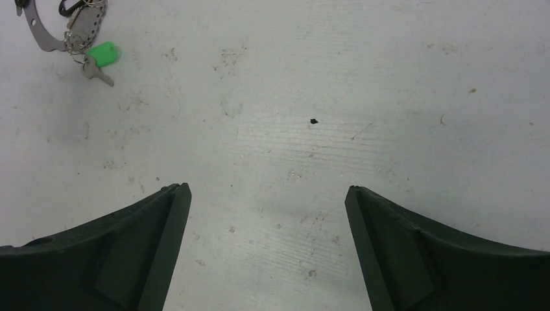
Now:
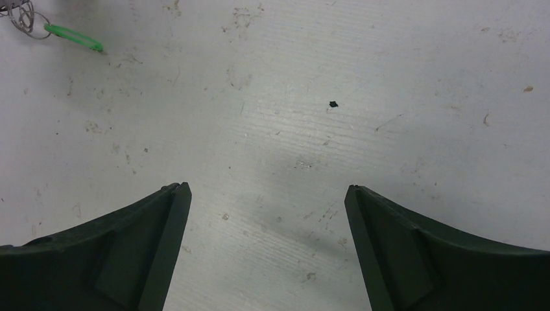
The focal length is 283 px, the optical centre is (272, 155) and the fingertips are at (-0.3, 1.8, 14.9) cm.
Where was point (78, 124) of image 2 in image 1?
[97, 163]
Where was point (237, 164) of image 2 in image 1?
[238, 182]
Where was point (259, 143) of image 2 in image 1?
[255, 161]
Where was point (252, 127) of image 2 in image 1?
[247, 148]
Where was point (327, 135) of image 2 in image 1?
[312, 148]
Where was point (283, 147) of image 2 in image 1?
[275, 162]
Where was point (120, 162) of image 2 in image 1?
[136, 192]
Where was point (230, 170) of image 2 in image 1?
[232, 188]
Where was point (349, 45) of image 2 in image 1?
[321, 70]
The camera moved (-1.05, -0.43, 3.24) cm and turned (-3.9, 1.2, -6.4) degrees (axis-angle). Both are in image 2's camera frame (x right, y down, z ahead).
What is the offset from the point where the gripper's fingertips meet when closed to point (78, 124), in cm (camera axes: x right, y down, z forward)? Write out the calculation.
Match in image 1: (97, 163)
Lens distortion: small
Without the rotation = (97, 163) rotated by (3.9, -1.2, 6.4) degrees = (89, 124)
Shift in x = 89 - 78 = 11 px
Pixels from centre = 89 - 272 = -183 px
Depth = (focal length * move right - pixels from centre * move ahead) / shift = (283 * (-1.05) - (-183) * 3.24) / 11 = (-297.15 - (-592.92)) / 11 = 295.77 / 11 = 26.9 cm
Right of the camera ~ -18.7 cm
Down from the camera ~ -2.9 cm
From the fingertips = (right, down, depth) - fingertips = (-18.7, -2.9, 26.9) - (-0.3, 1.8, 14.9) = (-18.4, -4.7, 12.0) cm
Between the fingers? no
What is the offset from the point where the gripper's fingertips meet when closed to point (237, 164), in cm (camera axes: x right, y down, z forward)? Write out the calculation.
Match in image 1: (238, 182)
Lens distortion: small
Without the rotation = (238, 182) rotated by (3.9, -1.2, 6.4) degrees = (230, 158)
Shift in x = 230 - 237 = -7 px, too small to triangulate
Depth by eye ~ 22.2 cm
Right of the camera = (x - centre x) * depth / focal length = (237 - 272) * 22.2 / 283 = -2.7 cm
Down from the camera = (y - centre y) * depth / focal length = (164 - 155) * 22.2 / 283 = 0.7 cm
From the fingertips = (right, down, depth) - fingertips = (-2.7, 0.7, 22.2) - (-0.3, 1.8, 14.9) = (-2.4, -1.1, 7.3) cm
Between the fingers? no
